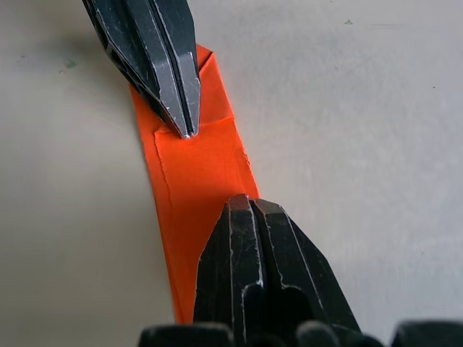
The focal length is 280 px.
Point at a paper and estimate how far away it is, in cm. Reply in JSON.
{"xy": [194, 178], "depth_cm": 10.8}
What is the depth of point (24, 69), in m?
0.115
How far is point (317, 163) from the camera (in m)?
0.113
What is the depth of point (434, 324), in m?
0.046
